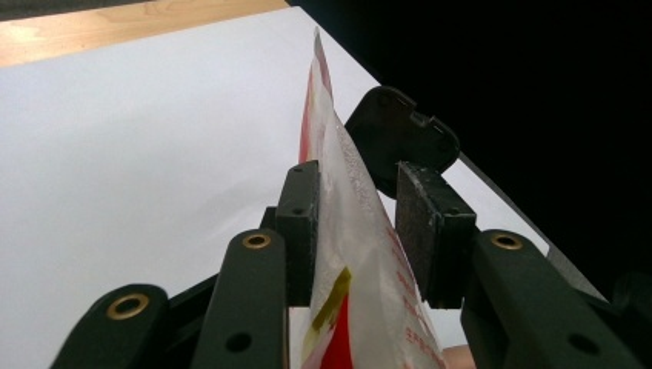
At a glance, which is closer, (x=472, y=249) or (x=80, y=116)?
(x=472, y=249)

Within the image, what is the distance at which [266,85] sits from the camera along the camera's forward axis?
0.396 m

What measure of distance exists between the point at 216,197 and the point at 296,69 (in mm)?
214

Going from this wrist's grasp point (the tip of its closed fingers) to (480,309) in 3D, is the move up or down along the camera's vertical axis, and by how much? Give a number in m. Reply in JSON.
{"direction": "down", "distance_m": 0.026}

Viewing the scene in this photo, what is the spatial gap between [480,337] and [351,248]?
3.4 cm

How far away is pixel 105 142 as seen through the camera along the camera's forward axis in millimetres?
286

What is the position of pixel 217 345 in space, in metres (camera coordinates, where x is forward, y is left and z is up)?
(0.049, 0.016, -0.024)

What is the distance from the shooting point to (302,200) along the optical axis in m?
0.085

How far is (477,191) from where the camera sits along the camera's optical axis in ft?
1.446

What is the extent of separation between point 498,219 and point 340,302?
416 millimetres

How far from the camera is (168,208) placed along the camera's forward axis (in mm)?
278

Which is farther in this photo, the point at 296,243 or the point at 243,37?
the point at 243,37

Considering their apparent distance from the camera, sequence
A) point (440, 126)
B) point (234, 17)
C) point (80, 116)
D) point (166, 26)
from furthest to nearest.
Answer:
point (234, 17) → point (166, 26) → point (80, 116) → point (440, 126)

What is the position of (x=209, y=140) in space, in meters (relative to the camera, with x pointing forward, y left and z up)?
(0.328, 0.114, 0.043)

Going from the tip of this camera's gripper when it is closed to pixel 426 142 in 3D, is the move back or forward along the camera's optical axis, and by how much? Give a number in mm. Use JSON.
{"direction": "forward", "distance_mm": 105}

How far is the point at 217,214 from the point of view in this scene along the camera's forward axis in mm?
293

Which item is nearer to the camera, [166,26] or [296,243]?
[296,243]

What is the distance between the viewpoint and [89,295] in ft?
0.745

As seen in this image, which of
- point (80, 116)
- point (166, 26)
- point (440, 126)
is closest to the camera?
point (440, 126)

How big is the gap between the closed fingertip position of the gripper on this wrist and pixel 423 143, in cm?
12.3

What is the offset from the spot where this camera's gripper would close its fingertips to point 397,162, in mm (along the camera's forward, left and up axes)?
(121, -40, 18)

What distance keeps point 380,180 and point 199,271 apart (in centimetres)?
15.8

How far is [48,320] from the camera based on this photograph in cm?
21.2

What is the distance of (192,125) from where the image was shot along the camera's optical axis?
32.9 centimetres

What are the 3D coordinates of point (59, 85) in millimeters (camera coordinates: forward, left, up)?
(296, 239, 89)

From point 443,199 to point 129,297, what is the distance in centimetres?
7.2

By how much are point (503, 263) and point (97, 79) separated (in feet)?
1.221
